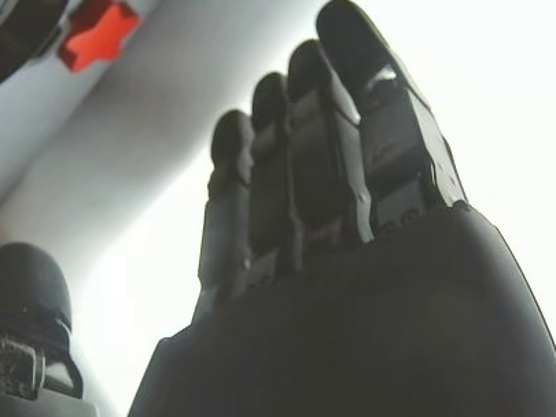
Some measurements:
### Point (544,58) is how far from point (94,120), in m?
0.366

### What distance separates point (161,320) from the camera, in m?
0.465

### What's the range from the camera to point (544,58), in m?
0.337

